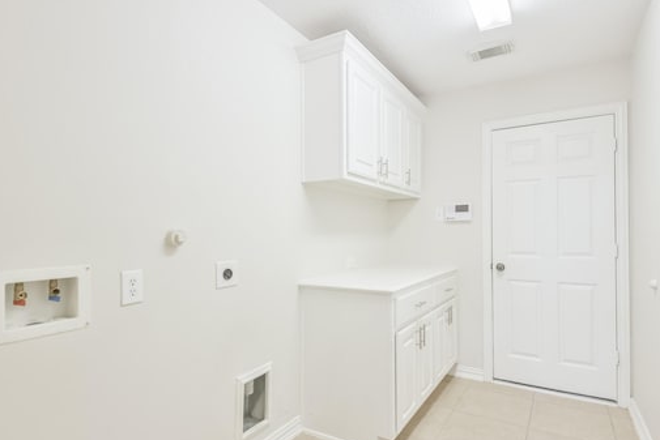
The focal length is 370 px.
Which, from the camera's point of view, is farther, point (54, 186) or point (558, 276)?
point (558, 276)

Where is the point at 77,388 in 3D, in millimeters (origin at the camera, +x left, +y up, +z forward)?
(841, -567, 1259)

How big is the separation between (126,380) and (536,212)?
2.86 m

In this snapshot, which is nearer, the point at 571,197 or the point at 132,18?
the point at 132,18

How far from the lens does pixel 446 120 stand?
128 inches

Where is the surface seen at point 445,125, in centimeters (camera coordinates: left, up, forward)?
(-103, 83, 326)

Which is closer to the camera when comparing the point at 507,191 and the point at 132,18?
the point at 132,18

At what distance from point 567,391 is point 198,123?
3089mm

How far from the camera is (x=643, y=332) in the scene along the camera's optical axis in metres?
2.16

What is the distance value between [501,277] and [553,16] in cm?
185

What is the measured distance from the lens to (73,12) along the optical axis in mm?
1296

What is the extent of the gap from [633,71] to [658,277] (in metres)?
1.54

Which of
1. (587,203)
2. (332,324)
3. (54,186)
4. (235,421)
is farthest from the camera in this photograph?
(587,203)

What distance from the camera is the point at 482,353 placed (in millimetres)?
2971

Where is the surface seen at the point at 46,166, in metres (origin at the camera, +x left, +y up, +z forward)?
(0.89, 0.17, 1.21)

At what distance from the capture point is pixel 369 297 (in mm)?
2003

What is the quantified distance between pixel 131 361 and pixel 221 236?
2.09 feet

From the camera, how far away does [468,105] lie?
3.15 meters

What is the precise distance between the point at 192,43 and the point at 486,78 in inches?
91.1

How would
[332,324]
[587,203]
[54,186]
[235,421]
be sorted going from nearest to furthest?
[54,186], [235,421], [332,324], [587,203]

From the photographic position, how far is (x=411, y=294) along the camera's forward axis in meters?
2.18

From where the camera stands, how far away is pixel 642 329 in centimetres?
219

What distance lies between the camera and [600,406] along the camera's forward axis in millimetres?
2467
